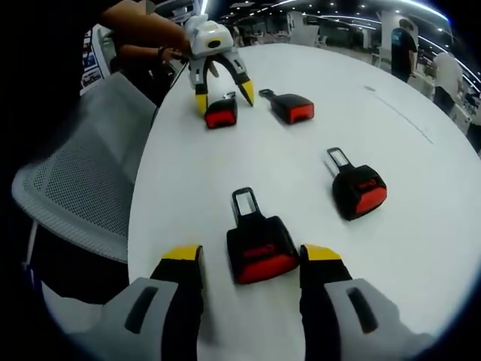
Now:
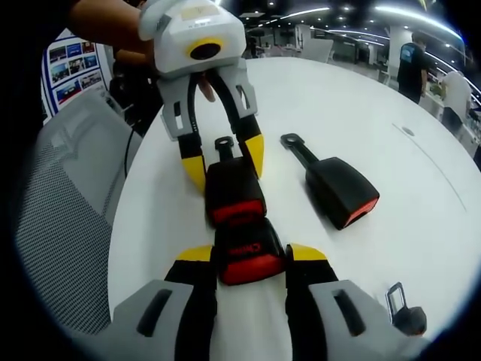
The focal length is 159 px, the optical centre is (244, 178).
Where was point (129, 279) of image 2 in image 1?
[157, 173]
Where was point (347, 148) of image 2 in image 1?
[304, 97]
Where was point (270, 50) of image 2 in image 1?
[262, 37]
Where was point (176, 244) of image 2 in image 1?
[193, 145]
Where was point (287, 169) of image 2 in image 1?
[260, 107]
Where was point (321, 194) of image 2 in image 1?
[277, 112]
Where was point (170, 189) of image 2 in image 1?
[188, 125]
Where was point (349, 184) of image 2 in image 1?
[292, 103]
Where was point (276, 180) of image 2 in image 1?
[253, 112]
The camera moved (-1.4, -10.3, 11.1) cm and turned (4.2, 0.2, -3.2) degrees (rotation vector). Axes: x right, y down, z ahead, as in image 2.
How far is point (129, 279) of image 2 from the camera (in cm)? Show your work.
Same point in image 1: (157, 173)
Lens distortion: too large to triangulate
Depth ≈ 10.6 cm
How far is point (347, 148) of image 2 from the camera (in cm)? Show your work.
Same point in image 1: (304, 97)
Lens distortion: too large to triangulate
Depth ≈ 20.0 cm
